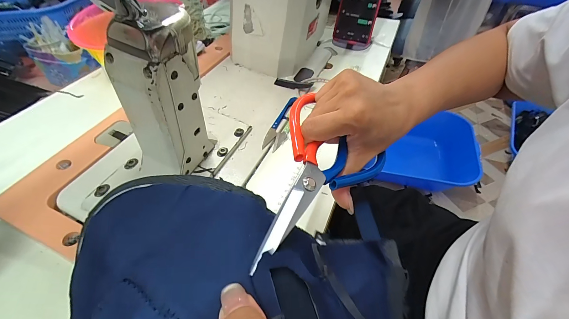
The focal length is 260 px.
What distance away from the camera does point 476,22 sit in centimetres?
111.9

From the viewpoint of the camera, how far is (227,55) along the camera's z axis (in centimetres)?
50.4

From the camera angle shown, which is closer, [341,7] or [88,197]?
[88,197]

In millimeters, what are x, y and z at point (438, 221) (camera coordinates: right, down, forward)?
(250, 101, 419)

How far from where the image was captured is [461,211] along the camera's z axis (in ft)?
3.628

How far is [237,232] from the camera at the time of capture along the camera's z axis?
163mm

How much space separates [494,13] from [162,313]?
110.56 inches

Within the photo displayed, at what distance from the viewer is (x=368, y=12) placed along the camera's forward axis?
0.528 m

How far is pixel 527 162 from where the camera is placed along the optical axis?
22.0cm

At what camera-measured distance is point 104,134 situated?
1.145 ft

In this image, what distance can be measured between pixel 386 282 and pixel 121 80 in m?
0.274

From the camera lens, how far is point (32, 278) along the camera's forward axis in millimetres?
253

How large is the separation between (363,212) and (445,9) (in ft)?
4.099

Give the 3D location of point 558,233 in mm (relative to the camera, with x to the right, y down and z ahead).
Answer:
(175, 48, 165)

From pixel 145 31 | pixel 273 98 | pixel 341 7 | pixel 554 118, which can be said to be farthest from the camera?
pixel 341 7

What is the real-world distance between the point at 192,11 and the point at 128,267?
537 mm

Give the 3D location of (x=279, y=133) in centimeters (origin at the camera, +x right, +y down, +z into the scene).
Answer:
(-0.8, -3.9, 38.7)

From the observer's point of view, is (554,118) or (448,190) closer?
(554,118)

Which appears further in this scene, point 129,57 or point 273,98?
point 273,98

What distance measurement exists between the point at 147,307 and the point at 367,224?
0.610ft

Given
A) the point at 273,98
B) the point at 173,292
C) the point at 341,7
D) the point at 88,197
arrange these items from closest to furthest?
1. the point at 173,292
2. the point at 88,197
3. the point at 273,98
4. the point at 341,7

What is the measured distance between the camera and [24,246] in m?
0.273

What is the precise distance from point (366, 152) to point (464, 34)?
1.246 m
